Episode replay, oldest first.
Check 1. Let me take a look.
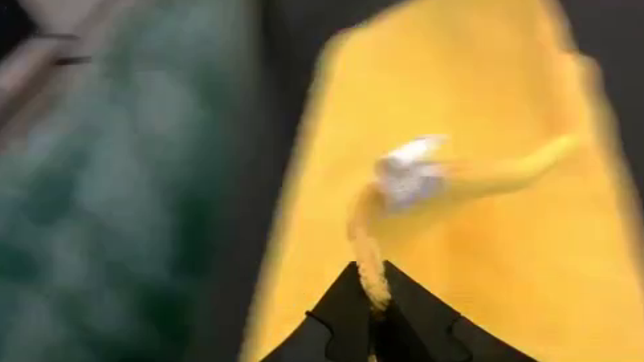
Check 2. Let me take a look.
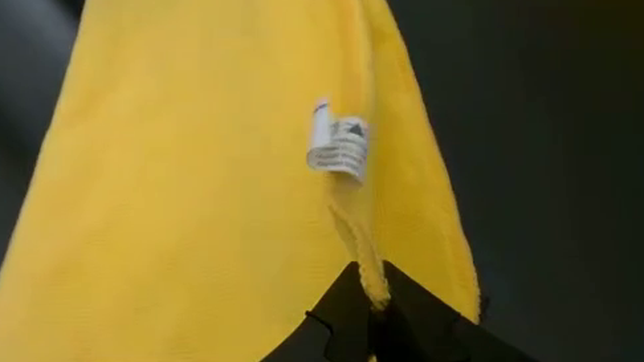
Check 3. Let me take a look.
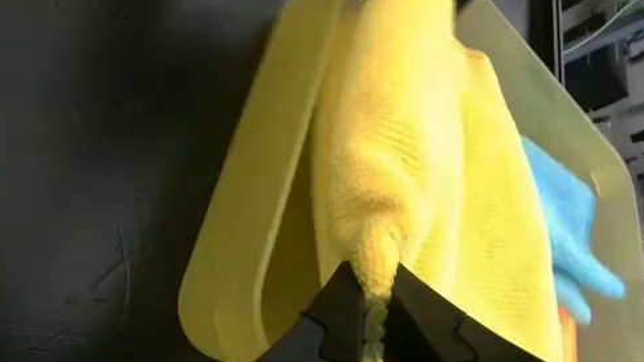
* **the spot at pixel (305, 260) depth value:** 17.9 centimetres.
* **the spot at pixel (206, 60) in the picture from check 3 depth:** 17.9 centimetres.
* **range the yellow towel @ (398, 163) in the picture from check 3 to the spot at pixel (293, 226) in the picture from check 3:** 8.1 centimetres.
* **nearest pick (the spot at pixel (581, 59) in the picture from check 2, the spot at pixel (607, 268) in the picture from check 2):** The spot at pixel (607, 268) in the picture from check 2.
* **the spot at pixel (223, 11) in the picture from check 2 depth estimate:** 24.9 centimetres.
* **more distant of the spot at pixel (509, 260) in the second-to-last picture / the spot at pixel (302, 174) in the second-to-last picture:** The spot at pixel (302, 174) in the second-to-last picture.
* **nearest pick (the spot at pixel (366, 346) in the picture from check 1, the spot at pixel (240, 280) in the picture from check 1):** The spot at pixel (366, 346) in the picture from check 1.
